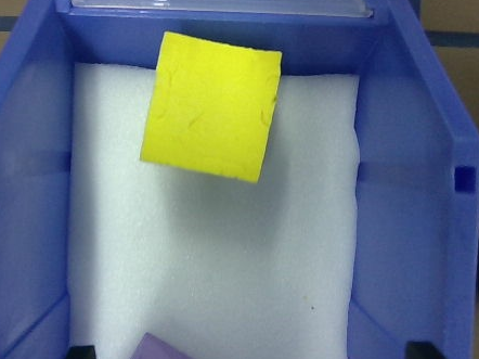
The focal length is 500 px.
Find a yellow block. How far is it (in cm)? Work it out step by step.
Position in the image: (216, 88)
Endpoints: (200, 170), (223, 43)
Apparent size = sqrt((223 - 200)^2 + (170 - 43)^2) = 129 px
Actual size: about 6.1 cm
Distance from the camera = focal length * actual size / apparent size = 500 * 6.1 / 129 = 23.6 cm
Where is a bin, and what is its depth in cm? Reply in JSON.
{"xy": [419, 142], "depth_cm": 22.1}
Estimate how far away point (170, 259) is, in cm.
29.7
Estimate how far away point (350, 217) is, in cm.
29.8
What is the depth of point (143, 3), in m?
0.26
